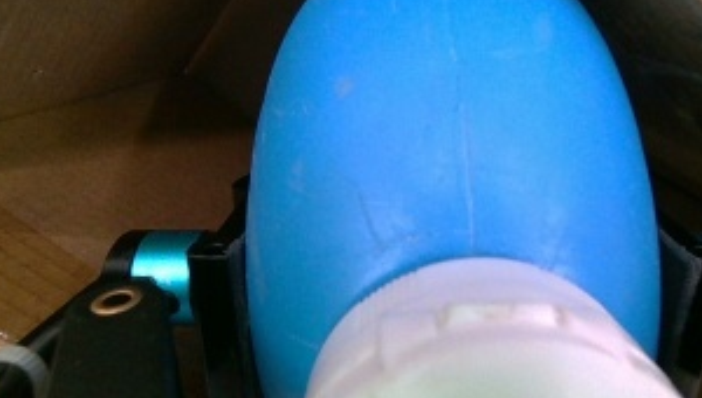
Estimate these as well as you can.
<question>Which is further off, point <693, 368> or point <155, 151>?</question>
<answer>point <155, 151></answer>
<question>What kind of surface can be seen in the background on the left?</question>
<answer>A brown, wood-like surface</answer>
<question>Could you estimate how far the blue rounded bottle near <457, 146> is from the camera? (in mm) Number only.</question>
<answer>62</answer>
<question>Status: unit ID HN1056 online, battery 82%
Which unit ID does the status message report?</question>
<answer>HN1056</answer>
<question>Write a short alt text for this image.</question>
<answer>A gripper holding a blue bottle with a white cap.</answer>
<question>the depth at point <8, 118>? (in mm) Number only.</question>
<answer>111</answer>
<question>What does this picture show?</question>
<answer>A close-up view of a rounded blue bottle with a white cap, held between the black jaws of a gripper.</answer>
